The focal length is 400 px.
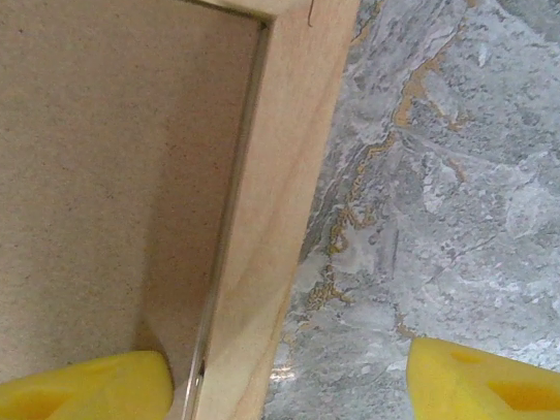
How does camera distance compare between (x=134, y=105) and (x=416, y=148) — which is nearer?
(x=134, y=105)

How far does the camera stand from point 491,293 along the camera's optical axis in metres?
0.119

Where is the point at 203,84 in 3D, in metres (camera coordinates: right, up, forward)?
(-0.016, 0.026, 0.083)

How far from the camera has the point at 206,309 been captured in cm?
9.6

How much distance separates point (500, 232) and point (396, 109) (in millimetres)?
49

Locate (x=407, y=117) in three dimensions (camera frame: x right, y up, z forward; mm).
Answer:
(31, 23, 99)

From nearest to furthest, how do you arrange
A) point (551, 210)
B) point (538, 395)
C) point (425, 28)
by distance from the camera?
point (538, 395) < point (425, 28) < point (551, 210)

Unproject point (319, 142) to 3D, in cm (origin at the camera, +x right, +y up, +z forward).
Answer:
(0.8, 1.4, 8.5)

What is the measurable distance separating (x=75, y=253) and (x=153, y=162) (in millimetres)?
26

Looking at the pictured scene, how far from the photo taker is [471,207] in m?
0.110

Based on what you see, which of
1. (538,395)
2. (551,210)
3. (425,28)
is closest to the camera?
(538,395)

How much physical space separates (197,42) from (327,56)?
26mm

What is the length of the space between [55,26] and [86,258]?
0.047 meters

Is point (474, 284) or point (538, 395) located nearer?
point (538, 395)

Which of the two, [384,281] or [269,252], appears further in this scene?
[384,281]

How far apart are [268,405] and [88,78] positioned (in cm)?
9.3

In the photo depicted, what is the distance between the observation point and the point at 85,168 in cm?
8.2

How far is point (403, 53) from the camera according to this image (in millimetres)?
95

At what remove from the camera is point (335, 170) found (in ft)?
0.324

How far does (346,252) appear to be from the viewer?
10.5 cm

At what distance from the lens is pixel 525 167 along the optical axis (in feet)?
0.363

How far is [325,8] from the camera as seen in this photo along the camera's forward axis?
0.078m

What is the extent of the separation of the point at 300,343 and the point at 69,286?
5.9cm
